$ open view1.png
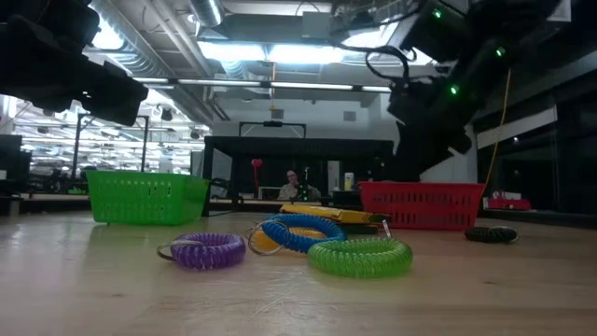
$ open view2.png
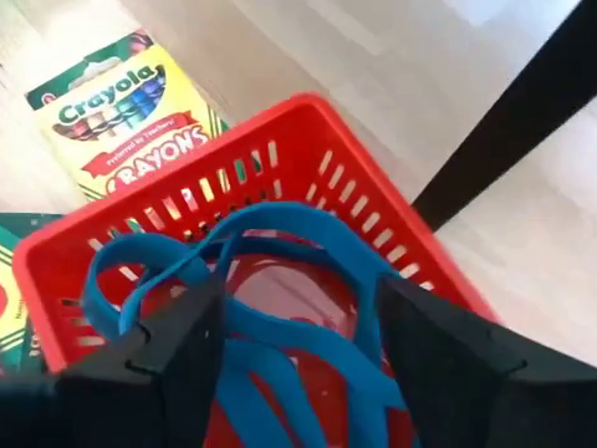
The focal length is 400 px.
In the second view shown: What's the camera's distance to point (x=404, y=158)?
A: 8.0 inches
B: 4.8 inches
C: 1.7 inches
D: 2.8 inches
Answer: A
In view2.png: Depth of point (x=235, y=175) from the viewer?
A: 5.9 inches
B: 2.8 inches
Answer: A
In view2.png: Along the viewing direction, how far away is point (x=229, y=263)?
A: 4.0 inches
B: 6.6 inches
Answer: B
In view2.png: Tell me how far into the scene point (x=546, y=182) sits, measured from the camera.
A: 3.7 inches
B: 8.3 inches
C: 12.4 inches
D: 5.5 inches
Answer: B
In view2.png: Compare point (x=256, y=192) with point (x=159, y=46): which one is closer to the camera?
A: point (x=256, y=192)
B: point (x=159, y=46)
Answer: A
